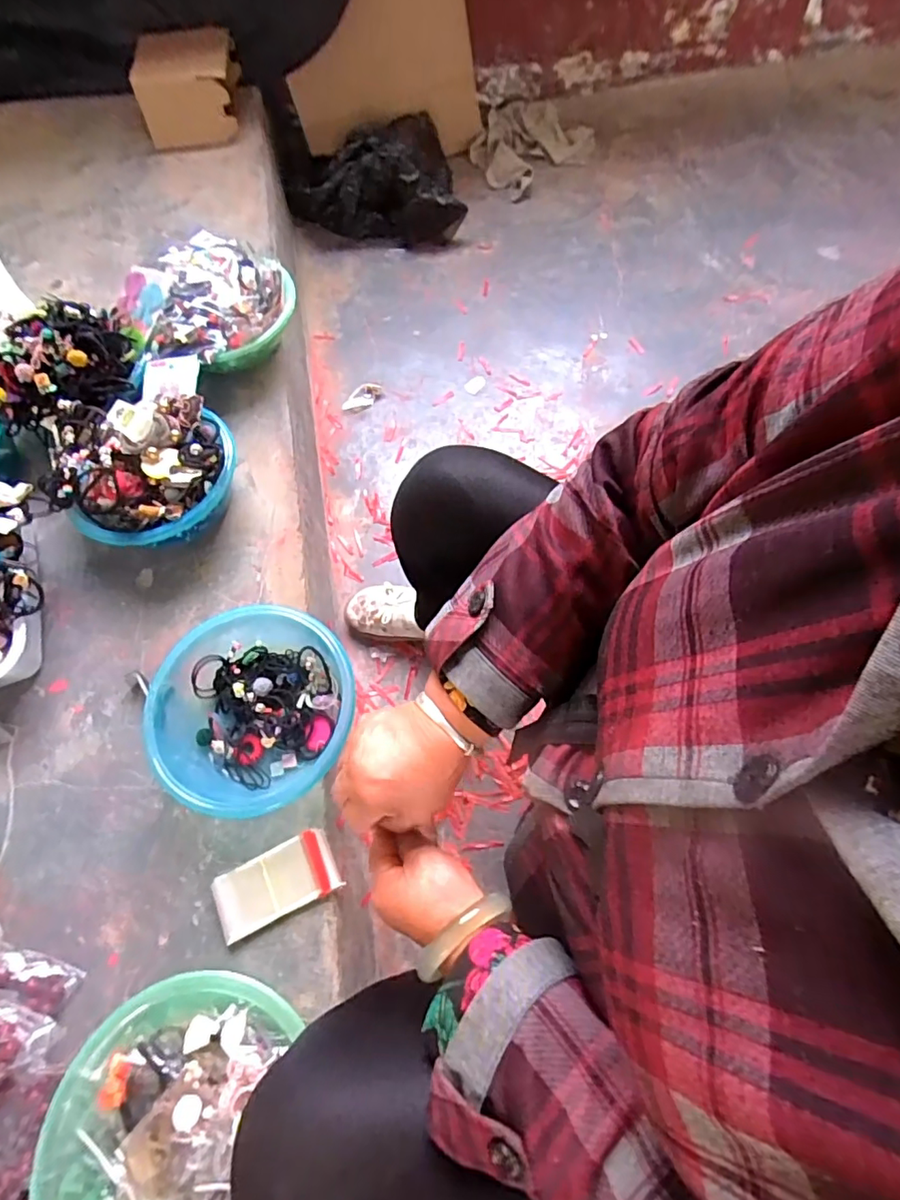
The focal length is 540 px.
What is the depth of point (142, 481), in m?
0.661
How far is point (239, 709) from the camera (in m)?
0.582
